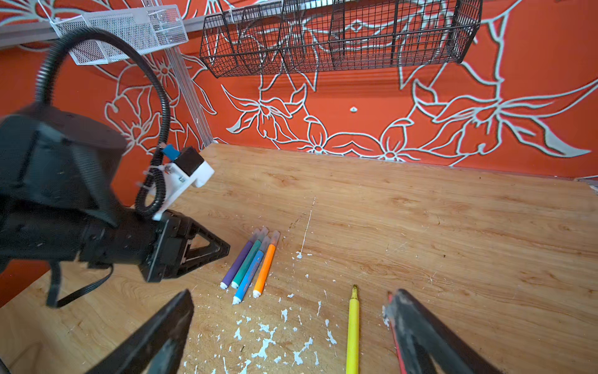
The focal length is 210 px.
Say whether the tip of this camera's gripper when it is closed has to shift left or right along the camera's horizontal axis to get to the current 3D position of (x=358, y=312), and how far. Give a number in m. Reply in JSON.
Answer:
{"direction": "right", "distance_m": 0.104}

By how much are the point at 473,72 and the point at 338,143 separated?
0.358 m

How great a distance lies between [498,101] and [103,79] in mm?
1009

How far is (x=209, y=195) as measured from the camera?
0.628 meters

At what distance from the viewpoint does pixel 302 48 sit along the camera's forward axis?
0.564m

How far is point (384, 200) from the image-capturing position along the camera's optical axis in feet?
1.671

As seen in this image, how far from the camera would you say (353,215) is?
0.488 meters

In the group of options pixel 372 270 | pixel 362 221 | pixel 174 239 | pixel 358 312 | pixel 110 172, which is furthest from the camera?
pixel 362 221

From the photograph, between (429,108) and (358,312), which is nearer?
(358,312)

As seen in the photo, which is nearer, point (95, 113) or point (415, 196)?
point (415, 196)

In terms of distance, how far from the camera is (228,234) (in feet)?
1.643

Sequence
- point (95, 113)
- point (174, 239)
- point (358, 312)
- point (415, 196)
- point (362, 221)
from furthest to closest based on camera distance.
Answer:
point (95, 113) > point (415, 196) > point (362, 221) > point (358, 312) > point (174, 239)

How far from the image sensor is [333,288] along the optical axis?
37.1cm

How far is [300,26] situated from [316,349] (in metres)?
0.653

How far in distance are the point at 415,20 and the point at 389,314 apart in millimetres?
547

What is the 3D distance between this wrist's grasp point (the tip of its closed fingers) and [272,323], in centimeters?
30.0

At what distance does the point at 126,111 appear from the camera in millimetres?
646

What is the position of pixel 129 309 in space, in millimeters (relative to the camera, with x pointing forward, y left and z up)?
(396, 307, -228)

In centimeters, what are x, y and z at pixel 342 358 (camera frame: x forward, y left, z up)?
(29.6, -7.1, -23.5)

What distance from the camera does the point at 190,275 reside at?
0.432 meters

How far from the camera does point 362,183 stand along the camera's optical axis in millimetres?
568

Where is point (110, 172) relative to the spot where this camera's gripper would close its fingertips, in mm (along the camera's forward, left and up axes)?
(92, 161, 57)

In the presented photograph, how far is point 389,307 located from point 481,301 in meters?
0.138

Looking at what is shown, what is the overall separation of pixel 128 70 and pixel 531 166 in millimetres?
1128

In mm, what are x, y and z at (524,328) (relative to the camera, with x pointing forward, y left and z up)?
(291, -323, -192)

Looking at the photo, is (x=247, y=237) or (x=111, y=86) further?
(x=111, y=86)

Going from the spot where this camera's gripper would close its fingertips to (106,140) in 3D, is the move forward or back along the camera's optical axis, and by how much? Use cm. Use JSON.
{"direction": "forward", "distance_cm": 8.9}
